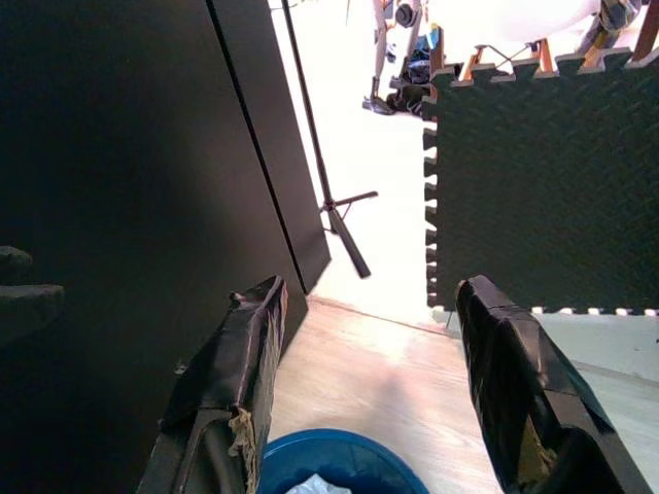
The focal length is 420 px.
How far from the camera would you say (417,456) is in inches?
29.26

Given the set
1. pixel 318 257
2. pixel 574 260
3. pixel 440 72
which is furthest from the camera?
pixel 318 257

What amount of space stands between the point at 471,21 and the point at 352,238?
22.65 inches

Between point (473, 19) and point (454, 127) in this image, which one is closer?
point (454, 127)

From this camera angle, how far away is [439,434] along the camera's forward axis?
2.493 feet

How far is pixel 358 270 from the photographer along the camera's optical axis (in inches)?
41.33

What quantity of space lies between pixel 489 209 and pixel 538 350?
66.9cm

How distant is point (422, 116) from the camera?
611 mm

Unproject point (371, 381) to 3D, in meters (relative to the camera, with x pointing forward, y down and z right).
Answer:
(0.856, 0.286, 0.088)

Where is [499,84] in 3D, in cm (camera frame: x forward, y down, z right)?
(54.9, -20.6, 22.7)

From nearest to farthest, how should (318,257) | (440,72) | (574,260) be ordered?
(440,72), (574,260), (318,257)

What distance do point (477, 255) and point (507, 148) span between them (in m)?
0.237

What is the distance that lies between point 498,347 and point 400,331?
2.873 feet

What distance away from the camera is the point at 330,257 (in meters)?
1.105

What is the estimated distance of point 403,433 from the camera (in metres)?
0.772

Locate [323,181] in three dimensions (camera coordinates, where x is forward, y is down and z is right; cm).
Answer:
(105.2, -15.0, -1.1)

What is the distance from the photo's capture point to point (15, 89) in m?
0.395

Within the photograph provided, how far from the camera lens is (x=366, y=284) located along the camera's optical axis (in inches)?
40.59

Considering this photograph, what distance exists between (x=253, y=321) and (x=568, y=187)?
676 millimetres

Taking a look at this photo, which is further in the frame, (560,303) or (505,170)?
(560,303)

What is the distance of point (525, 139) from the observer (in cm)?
59.3

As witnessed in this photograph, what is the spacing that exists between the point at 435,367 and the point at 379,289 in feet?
0.772
